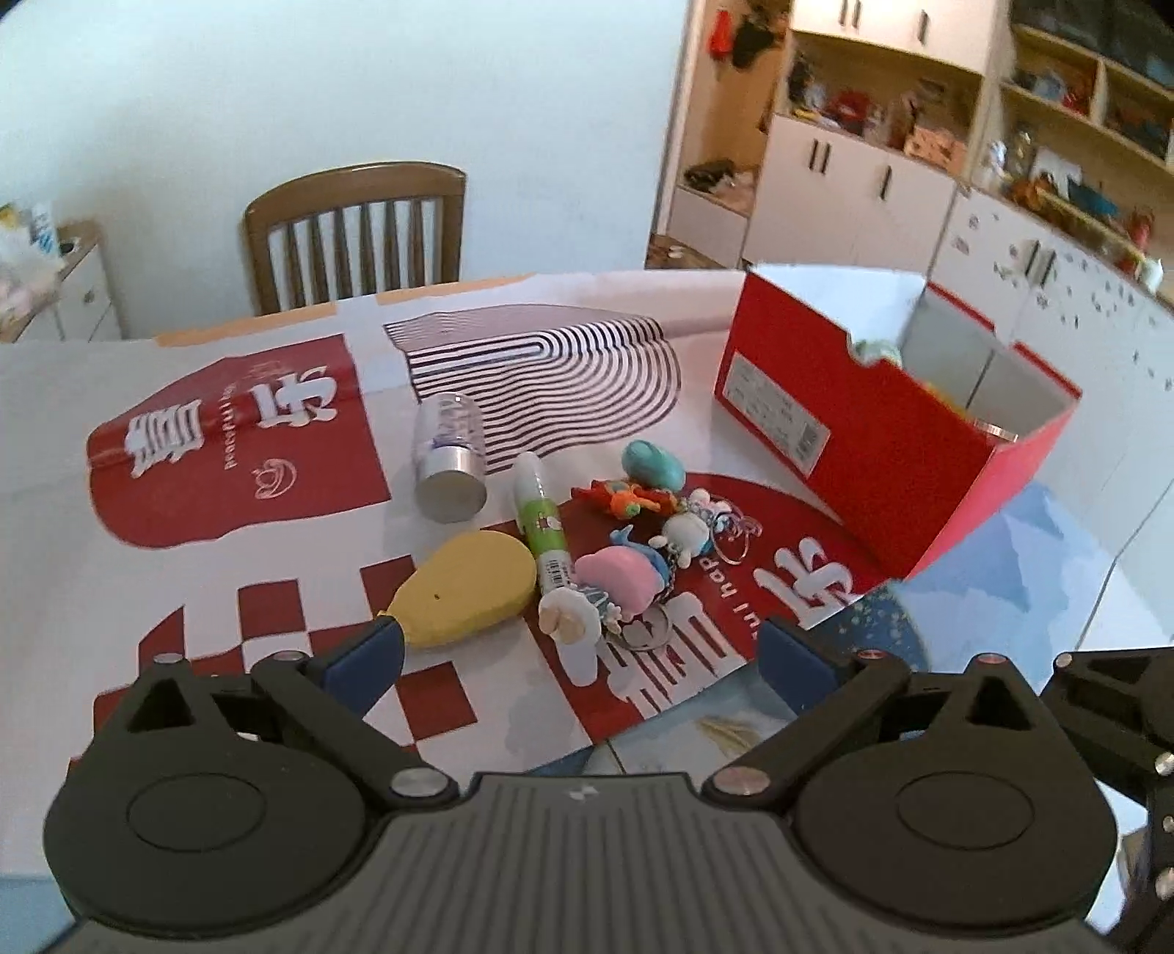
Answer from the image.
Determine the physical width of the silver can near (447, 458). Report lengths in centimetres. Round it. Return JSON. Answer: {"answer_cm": 4}
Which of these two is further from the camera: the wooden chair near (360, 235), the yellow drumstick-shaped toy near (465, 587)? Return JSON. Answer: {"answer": "wooden chair"}
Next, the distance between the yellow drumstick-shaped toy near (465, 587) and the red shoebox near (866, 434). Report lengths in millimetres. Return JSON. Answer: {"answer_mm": 245}
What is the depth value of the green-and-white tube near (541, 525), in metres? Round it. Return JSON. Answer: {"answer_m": 0.28}
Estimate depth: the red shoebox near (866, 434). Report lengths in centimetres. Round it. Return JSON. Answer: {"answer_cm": 30}
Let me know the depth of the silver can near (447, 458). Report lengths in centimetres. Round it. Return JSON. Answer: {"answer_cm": 28}
